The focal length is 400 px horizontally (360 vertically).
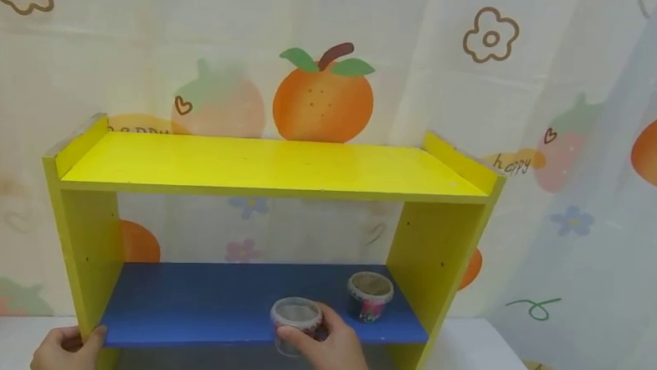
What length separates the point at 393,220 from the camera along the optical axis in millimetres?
757

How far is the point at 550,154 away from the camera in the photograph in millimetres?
760

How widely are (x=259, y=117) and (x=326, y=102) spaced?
104 mm

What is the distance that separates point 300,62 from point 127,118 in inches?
10.52

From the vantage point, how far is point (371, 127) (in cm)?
66.4

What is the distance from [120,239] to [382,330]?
1.484 ft

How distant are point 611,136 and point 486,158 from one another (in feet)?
0.69

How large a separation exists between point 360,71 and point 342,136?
113 mm

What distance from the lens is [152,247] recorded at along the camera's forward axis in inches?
26.32

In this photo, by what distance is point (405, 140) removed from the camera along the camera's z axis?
0.68m

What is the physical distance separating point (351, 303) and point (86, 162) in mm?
443

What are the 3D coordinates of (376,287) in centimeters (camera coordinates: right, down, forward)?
(7.2, 17.4, 61.9)

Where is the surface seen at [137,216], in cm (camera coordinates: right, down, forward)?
(-31.7, 5.7, 63.8)

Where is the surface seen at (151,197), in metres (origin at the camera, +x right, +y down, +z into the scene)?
(-0.290, 0.021, 0.634)

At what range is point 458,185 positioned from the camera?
532mm

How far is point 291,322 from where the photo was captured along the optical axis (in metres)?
0.52

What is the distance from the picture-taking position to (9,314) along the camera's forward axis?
0.68 metres

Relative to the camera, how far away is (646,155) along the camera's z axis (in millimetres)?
718
